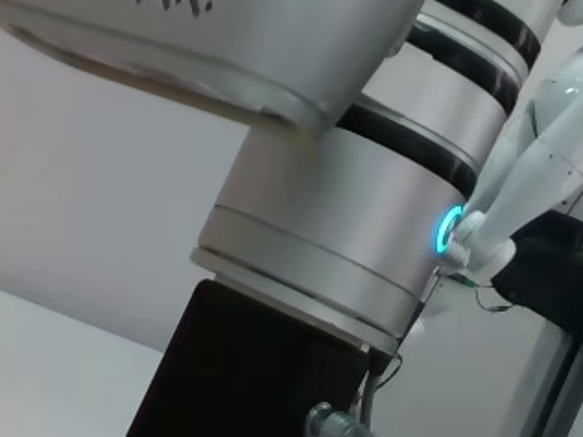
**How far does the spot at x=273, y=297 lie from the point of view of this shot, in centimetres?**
26.1 cm

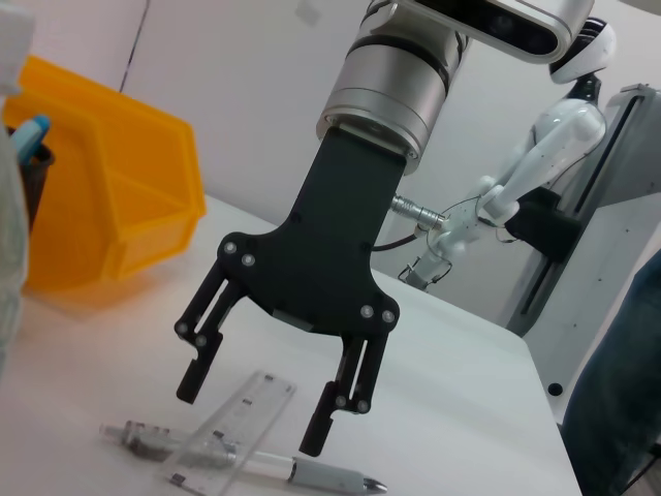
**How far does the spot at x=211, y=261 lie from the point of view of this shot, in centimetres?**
58.1 cm

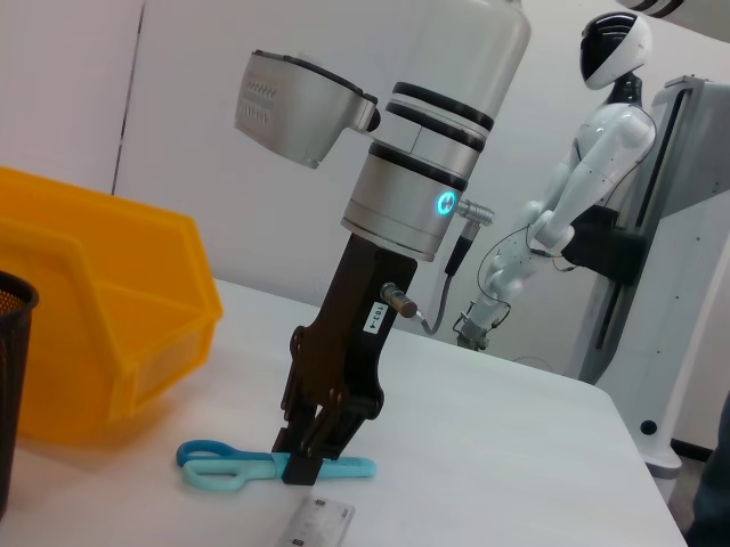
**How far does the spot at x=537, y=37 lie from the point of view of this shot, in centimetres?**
227.1 cm

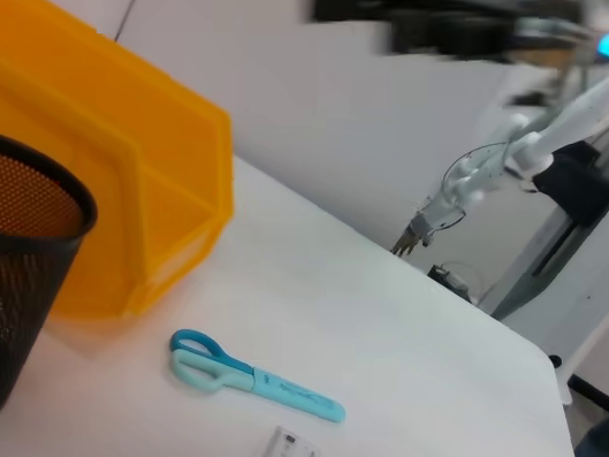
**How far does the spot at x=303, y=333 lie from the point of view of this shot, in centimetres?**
52.5 cm

